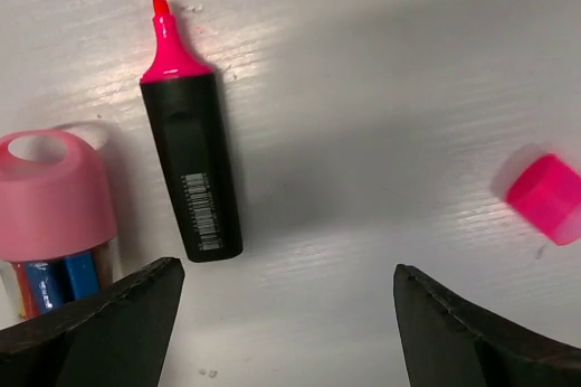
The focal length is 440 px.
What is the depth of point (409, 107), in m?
0.17
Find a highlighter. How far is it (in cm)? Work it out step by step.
Pixel: (180, 91)
Endpoints: (164, 0), (209, 261)
Apparent size = √((209 − 164)² + (261 − 0)²) = 265 px
Physical size ≈ 9.9 cm
Depth = focal length × physical size / apparent size = 440 × 9.9 / 265 = 16.4 cm
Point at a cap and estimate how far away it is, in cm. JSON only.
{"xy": [48, 210], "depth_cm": 14.7}
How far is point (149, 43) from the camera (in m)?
0.16
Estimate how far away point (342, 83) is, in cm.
16.9
